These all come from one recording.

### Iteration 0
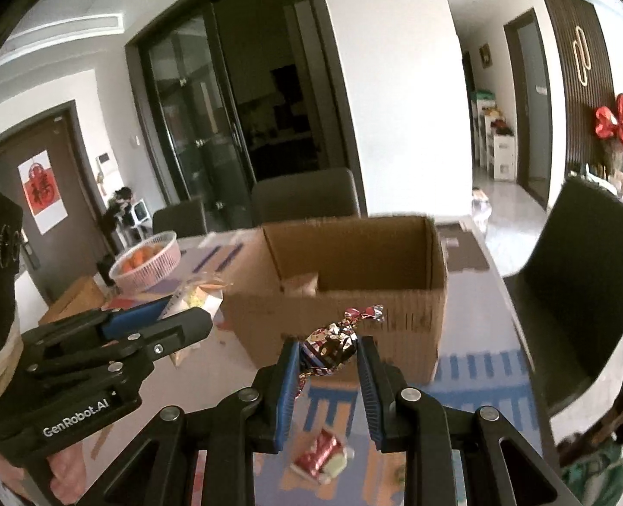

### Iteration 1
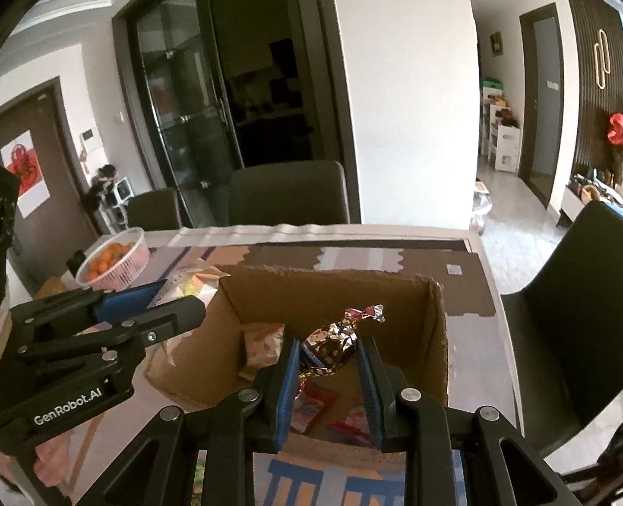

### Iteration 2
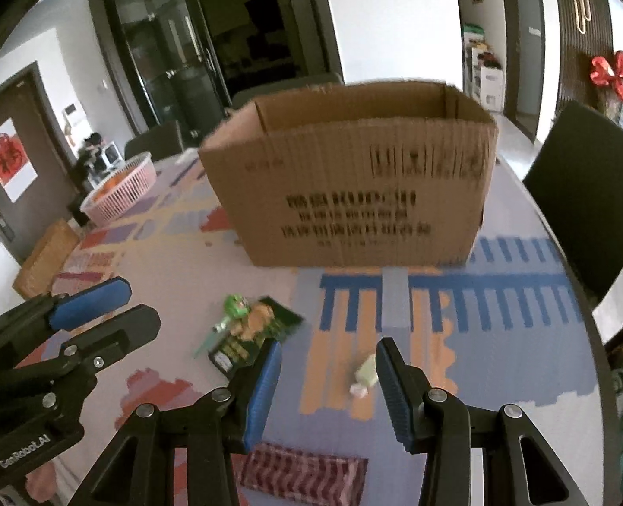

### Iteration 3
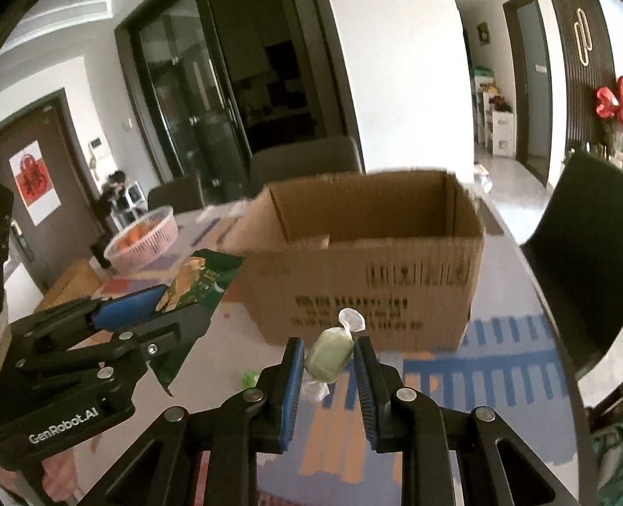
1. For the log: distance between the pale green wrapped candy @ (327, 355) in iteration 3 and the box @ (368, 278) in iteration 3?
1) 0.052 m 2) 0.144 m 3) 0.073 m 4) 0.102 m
4)

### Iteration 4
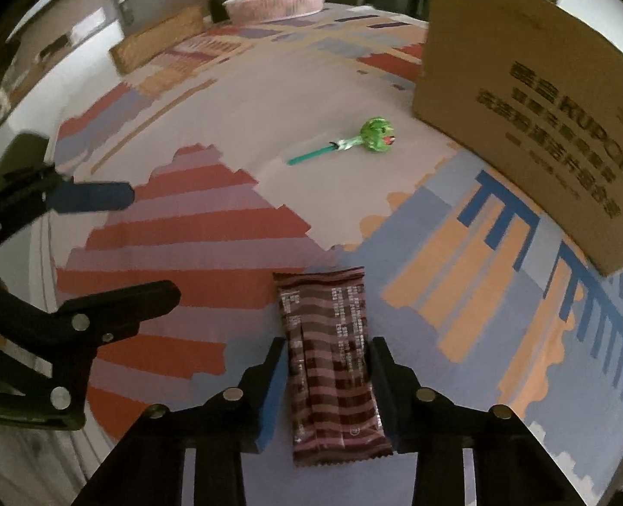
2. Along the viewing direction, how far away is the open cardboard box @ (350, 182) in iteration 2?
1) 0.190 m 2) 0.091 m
1)
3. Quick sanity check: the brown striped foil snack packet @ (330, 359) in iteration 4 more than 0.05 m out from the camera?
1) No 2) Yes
2)
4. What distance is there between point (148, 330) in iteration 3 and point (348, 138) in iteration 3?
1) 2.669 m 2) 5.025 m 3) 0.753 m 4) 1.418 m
3)
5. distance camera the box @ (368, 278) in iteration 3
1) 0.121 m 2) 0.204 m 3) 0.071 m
2)
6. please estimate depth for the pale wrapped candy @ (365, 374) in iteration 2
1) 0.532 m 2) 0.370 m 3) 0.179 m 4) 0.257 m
3)
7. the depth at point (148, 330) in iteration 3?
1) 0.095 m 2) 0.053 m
1)
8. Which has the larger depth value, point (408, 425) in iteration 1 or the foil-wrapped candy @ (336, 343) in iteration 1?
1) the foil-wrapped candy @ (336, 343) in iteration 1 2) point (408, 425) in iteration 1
1)
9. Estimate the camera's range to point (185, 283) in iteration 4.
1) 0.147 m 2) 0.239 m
1)
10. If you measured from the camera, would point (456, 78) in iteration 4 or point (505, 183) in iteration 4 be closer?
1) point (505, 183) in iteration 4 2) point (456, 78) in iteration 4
2)
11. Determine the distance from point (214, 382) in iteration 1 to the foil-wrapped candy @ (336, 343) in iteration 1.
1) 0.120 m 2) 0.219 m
2)
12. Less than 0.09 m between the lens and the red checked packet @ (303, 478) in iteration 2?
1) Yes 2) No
2)
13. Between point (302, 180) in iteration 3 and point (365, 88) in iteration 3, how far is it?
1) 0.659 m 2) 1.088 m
2)
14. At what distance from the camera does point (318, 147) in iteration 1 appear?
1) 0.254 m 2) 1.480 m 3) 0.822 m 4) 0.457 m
2)
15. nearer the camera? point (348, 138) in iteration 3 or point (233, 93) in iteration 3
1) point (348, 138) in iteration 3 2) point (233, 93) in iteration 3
1)
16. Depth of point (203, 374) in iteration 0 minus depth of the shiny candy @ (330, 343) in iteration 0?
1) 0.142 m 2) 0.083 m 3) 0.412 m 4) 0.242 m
4)
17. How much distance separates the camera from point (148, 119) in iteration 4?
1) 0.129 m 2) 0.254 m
2)
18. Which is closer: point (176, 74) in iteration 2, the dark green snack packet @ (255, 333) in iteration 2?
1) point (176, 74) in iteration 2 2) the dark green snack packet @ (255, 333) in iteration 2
2)
